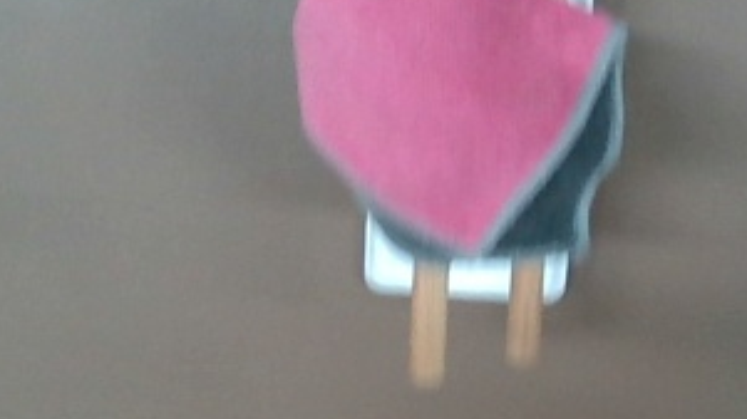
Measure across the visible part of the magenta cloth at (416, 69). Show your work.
Real size ≈ 10.9 cm
Edge pixels: (299, 4), (565, 153)
Size in the image = √((565 − 299)² + (153 − 4)²) = 305 px
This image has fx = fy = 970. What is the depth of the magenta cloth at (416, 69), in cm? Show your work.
Distance = focal length × real size / size in the image = 970 × 10.9 / 305 = 34.7 cm
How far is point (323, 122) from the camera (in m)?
0.357
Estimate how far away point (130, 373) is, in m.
0.531
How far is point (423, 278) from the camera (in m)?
0.393
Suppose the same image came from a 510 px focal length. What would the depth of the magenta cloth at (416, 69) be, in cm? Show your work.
Distance = focal length × real size / size in the image = 510 × 10.9 / 305 = 18.2 cm
